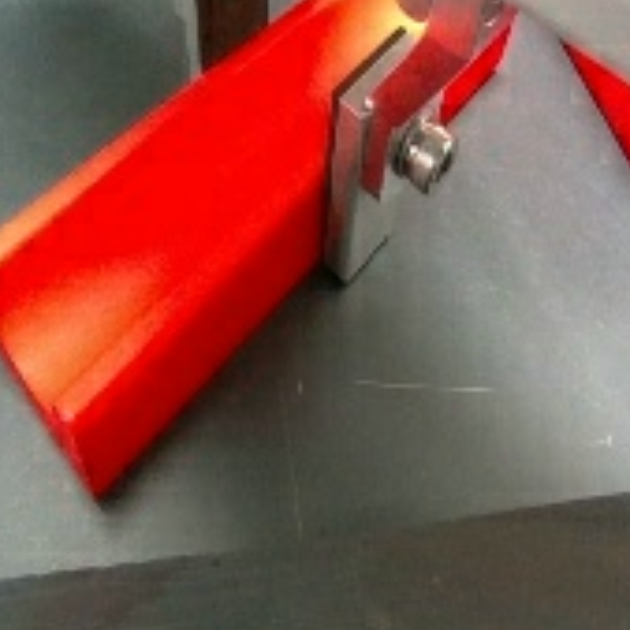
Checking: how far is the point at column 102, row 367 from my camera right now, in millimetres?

I'd estimate 103 millimetres.

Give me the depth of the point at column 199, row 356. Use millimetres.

118 millimetres or so.

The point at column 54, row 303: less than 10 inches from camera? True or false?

true

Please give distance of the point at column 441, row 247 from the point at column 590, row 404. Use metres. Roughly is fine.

~0.04 metres

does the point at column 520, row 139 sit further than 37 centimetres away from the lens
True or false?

false

